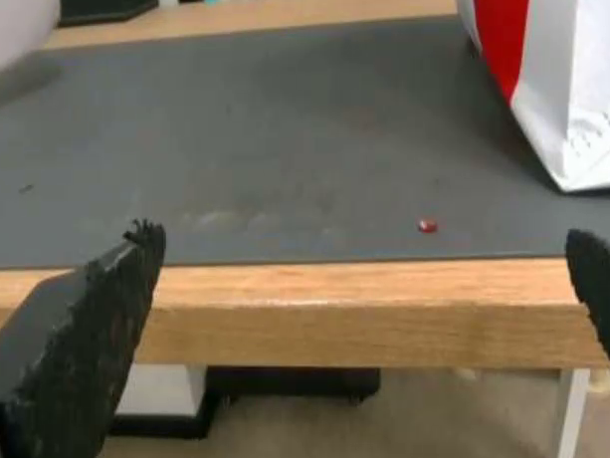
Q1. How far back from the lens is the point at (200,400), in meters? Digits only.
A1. 1.187

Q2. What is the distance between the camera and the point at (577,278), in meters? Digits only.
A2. 0.114

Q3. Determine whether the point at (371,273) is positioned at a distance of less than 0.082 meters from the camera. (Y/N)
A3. N.

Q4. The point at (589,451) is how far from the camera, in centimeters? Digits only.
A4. 102.6

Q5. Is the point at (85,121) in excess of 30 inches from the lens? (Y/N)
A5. N.

